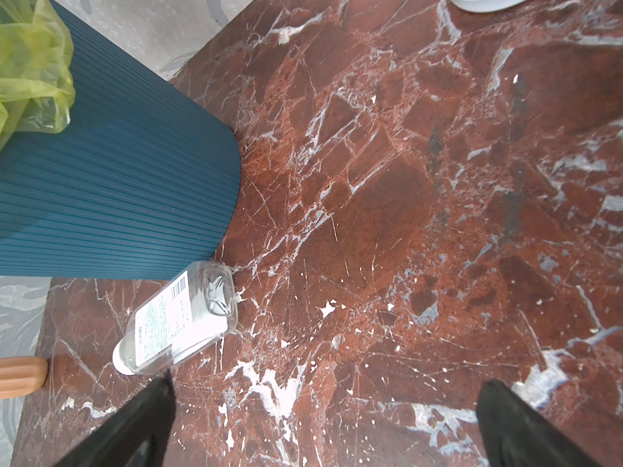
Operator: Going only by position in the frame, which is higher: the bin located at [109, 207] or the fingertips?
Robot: the bin located at [109, 207]
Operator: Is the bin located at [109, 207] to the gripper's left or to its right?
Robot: left
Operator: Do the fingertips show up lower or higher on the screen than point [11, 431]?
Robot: higher
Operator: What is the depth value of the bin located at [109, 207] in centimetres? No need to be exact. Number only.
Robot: 24
